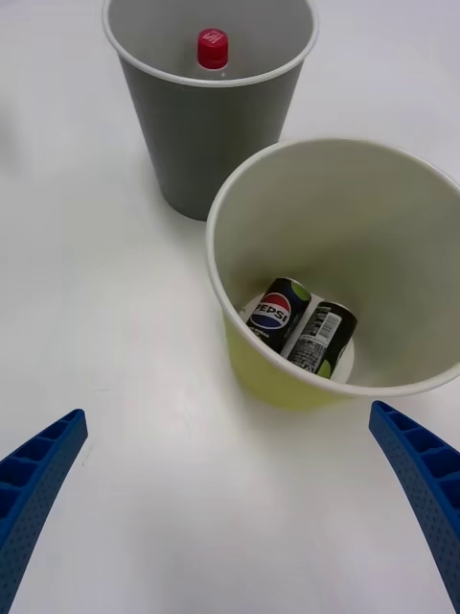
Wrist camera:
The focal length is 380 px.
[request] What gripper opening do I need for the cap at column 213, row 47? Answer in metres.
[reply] 0.029 metres.
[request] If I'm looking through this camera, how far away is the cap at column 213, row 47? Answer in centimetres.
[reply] 36.1 centimetres.
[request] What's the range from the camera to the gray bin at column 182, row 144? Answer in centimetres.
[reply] 39.5 centimetres.
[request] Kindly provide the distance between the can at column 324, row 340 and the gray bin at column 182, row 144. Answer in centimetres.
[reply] 25.4 centimetres.
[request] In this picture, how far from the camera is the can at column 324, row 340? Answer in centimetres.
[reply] 39.4 centimetres.
